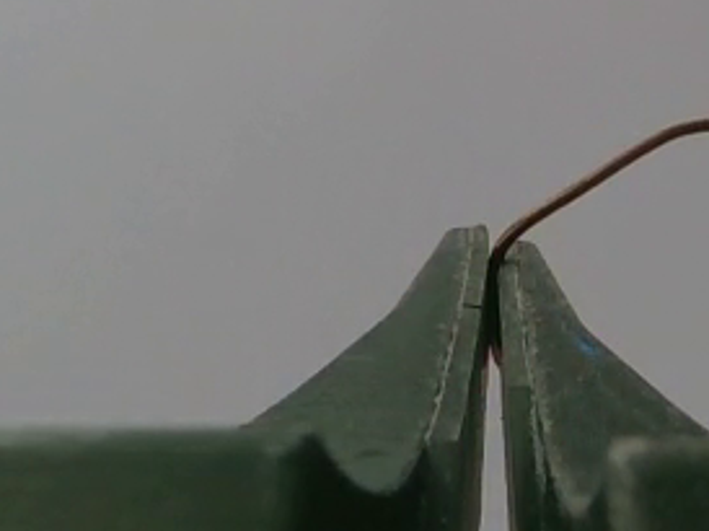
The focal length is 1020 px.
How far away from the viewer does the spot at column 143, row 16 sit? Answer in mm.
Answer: The spot at column 143, row 16 lies at roughly 594 millimetres from the camera.
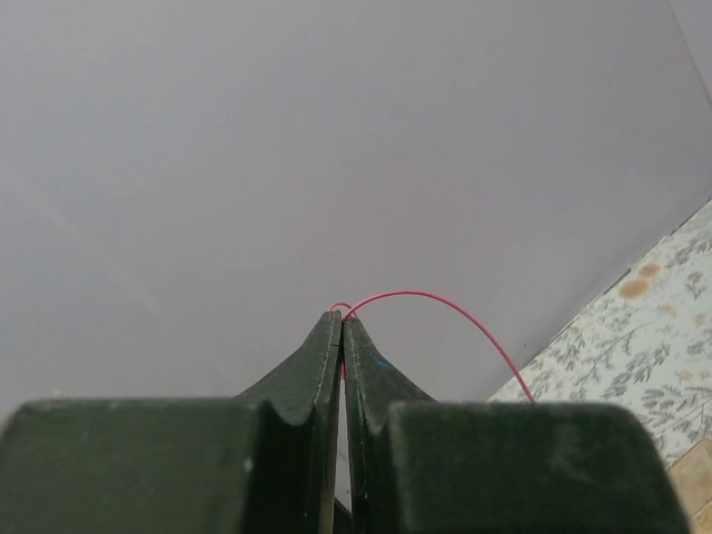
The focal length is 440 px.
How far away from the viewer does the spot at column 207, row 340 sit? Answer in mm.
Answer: The spot at column 207, row 340 lies at roughly 575 millimetres from the camera.
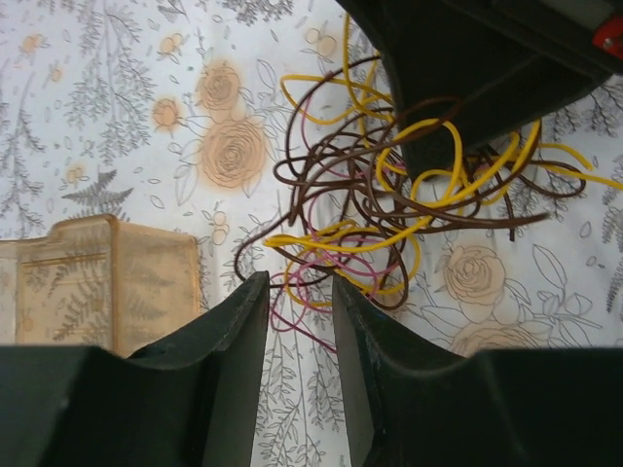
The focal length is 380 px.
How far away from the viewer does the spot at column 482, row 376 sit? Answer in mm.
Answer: The spot at column 482, row 376 lies at roughly 34 millimetres from the camera.
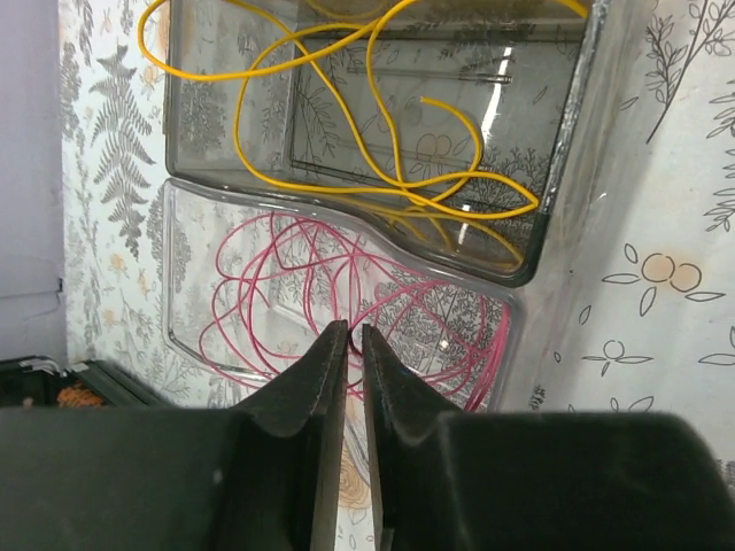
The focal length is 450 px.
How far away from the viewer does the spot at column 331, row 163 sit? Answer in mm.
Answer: The spot at column 331, row 163 lies at roughly 219 millimetres from the camera.
